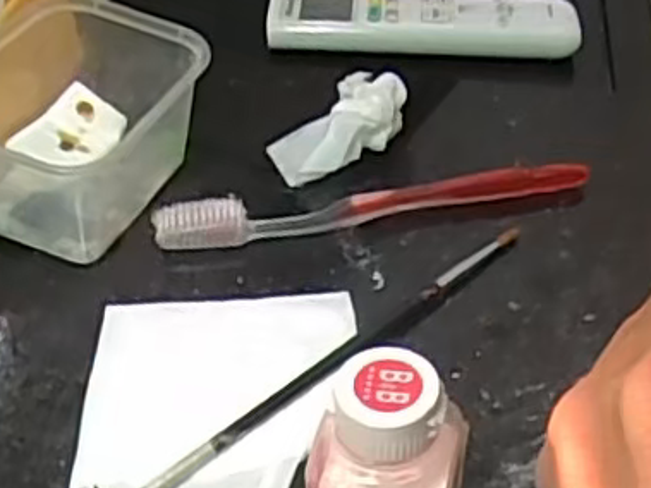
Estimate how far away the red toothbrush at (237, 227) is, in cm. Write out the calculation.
Opposite edges: (153, 230), (584, 183)
True size parallel to the image plane ~ 18.8 cm
Size in the image = sqrt((584 - 153)**2 + (230 - 183)**2) = 434 px
Focal length ~ 980 px
Distance = focal length * true size / size in the image = 980 * 18.8 / 434 = 42.5 cm
